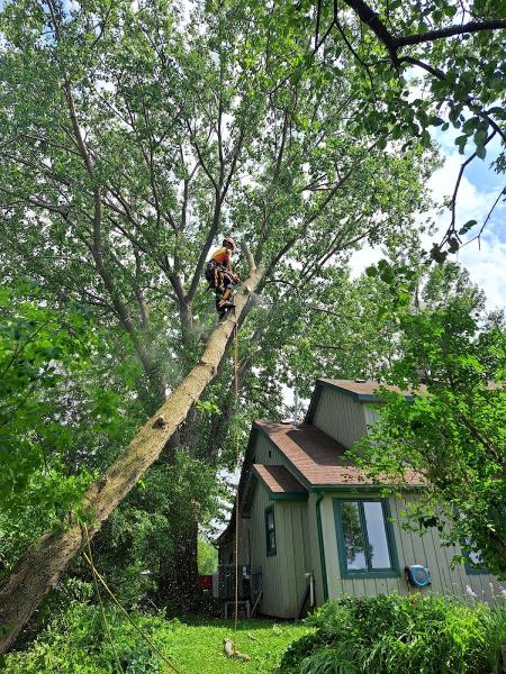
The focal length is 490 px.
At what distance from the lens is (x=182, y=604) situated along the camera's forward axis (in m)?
14.0

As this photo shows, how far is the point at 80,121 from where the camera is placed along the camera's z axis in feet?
48.8

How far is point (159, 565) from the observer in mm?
12570

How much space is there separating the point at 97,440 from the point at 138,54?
10290 mm

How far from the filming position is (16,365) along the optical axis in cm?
300

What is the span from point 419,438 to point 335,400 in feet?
31.4

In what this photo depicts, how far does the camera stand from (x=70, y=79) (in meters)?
12.8

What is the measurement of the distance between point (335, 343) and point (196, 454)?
7.54 metres

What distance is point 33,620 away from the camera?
662 centimetres

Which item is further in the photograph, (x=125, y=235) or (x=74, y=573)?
(x=125, y=235)

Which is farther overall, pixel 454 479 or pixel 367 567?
pixel 367 567

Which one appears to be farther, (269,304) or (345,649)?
(269,304)

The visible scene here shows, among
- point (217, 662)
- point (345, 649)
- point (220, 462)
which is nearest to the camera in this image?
point (345, 649)

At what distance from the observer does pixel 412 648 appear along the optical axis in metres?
4.69

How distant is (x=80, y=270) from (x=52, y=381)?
13927 mm

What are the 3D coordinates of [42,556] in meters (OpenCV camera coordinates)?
(-1.65, 1.72, 3.81)

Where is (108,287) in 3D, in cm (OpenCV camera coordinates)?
(-447, -155, 1505)

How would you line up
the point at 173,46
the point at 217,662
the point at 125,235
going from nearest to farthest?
1. the point at 217,662
2. the point at 173,46
3. the point at 125,235

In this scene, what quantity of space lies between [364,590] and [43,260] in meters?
13.0

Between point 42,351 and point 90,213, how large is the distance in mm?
14365

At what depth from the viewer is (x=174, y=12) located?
13.9 metres

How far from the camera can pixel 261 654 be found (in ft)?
24.0

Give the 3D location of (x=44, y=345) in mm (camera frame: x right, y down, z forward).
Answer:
(-1351, 55, 3154)
